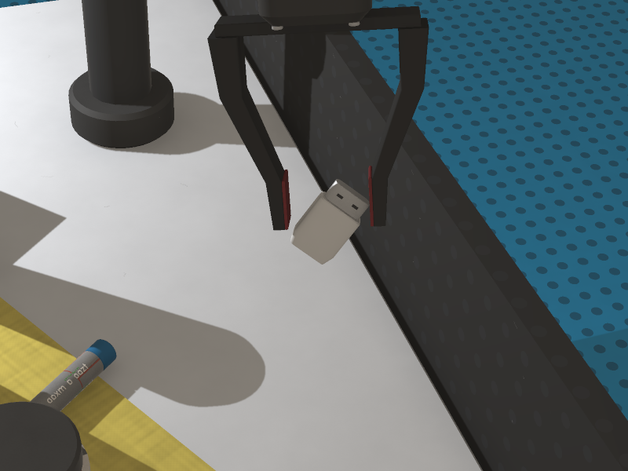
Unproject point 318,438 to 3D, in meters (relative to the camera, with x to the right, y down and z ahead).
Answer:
(0.003, 0.134, 0.813)

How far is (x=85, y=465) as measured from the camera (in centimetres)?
64.6

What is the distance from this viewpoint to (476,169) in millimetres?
2451

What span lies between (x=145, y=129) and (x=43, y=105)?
11.6cm

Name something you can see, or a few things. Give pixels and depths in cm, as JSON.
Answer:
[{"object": "plug", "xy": [329, 222], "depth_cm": 59.1}]

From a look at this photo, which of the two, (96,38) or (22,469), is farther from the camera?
(96,38)

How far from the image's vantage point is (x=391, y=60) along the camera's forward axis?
9.047 feet

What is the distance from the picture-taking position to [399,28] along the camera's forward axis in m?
0.552

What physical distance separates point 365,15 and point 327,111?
0.442 meters

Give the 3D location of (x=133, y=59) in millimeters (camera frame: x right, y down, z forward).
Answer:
(-150, -146, 1022)

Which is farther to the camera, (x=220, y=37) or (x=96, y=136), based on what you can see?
(x=96, y=136)

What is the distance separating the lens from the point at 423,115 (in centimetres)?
259.5

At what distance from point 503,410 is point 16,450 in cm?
30.6

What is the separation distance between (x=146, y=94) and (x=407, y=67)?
0.534 metres

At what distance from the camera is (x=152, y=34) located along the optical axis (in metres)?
1.203

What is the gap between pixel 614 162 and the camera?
2.488 metres

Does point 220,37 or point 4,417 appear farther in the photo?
point 4,417

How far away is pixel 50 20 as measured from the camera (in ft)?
3.990
